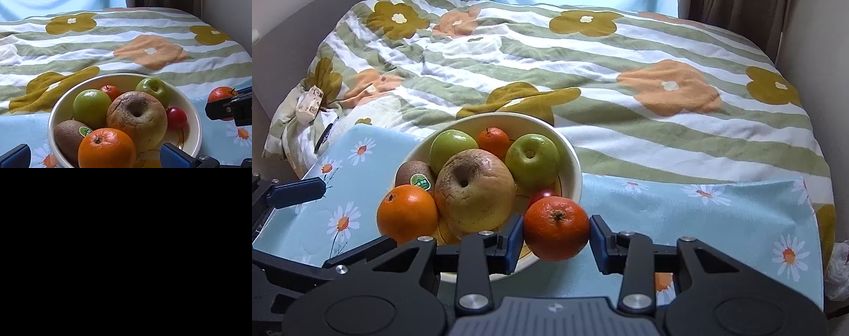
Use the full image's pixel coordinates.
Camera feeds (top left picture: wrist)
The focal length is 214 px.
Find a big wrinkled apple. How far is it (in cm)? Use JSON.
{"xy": [137, 119], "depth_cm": 22.4}
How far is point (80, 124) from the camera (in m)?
0.251
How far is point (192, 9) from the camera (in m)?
1.273
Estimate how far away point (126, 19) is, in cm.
102.7
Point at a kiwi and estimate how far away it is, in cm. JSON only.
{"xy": [69, 138], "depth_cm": 23.5}
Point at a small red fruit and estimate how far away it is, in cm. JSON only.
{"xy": [176, 118], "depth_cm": 26.5}
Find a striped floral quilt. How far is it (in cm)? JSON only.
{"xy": [41, 48], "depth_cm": 87.8}
